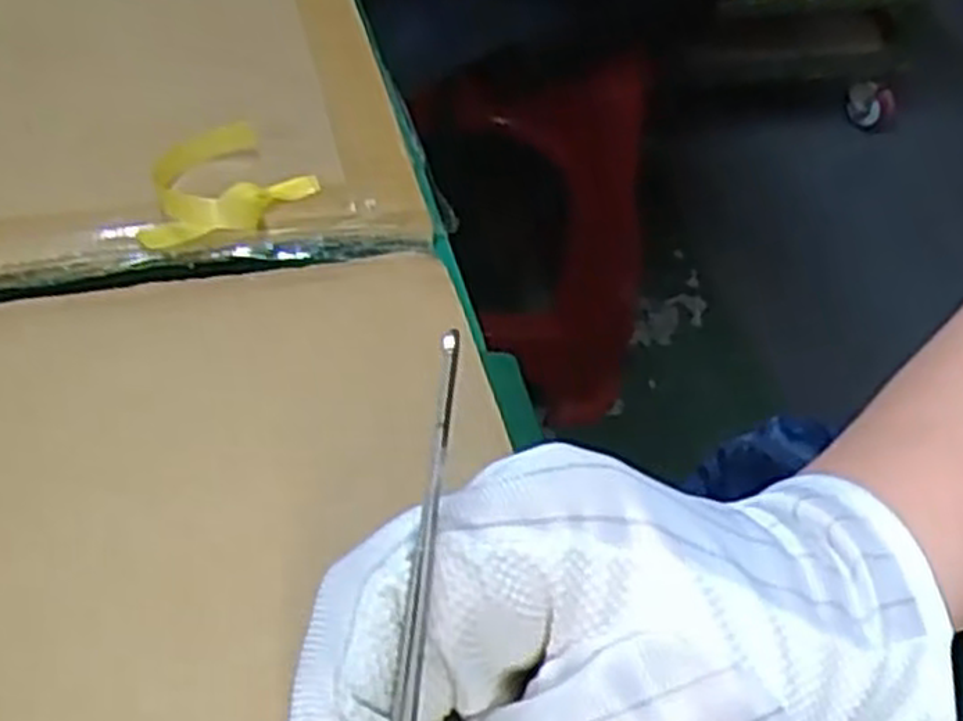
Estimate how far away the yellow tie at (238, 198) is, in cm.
30.9
